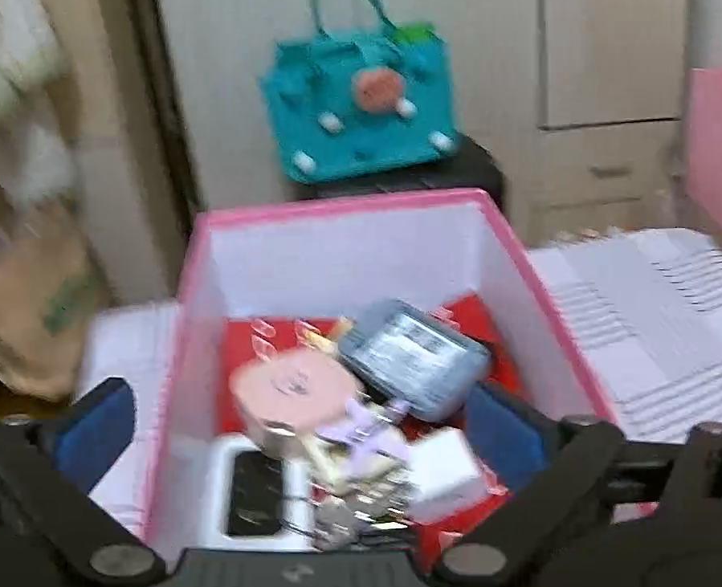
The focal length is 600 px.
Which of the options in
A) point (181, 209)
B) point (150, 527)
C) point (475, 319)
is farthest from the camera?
point (181, 209)

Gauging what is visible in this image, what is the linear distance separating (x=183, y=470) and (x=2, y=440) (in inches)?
8.69

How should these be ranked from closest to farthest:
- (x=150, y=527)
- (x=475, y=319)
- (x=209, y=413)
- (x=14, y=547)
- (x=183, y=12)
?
(x=14, y=547) < (x=150, y=527) < (x=209, y=413) < (x=475, y=319) < (x=183, y=12)

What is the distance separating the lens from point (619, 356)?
436mm

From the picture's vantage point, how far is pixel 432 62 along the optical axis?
91.3cm

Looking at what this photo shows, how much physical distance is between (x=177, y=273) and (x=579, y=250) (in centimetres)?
110.4

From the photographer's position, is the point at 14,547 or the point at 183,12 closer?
the point at 14,547

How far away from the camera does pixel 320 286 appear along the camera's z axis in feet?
1.480

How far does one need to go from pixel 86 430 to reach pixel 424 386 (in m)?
0.269

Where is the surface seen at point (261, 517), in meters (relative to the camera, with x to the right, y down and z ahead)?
(-0.053, 0.126, 0.319)

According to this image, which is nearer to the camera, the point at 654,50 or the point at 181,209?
the point at 654,50

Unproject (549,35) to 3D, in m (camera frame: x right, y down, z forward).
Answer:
(0.381, -0.494, 1.062)

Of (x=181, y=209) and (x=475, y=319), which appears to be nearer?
(x=475, y=319)

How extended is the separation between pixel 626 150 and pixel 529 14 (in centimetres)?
39.2

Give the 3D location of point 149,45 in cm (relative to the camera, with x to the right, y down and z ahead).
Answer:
(-40.6, -48.4, 105.3)

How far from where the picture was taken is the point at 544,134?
1188 millimetres

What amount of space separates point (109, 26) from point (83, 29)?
0.188ft

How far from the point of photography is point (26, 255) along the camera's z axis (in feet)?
3.425

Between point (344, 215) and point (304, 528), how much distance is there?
0.726ft

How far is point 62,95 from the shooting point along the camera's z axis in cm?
113.3

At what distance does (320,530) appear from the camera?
12.23 inches

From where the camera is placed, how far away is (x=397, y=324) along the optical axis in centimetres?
40.7

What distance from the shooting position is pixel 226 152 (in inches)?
45.00
